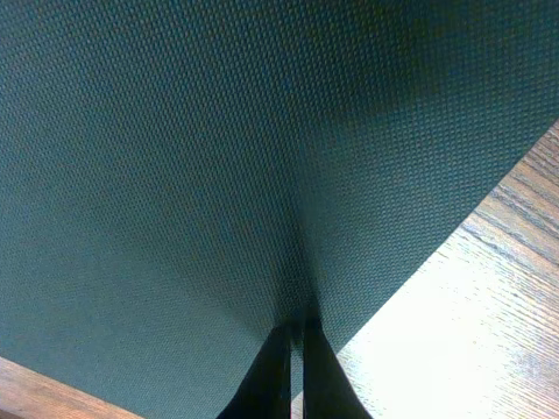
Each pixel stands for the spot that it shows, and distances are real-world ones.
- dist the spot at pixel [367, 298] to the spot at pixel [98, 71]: 0.074 m
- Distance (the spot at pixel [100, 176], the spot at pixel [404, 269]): 0.069 m
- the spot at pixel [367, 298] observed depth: 0.089 m
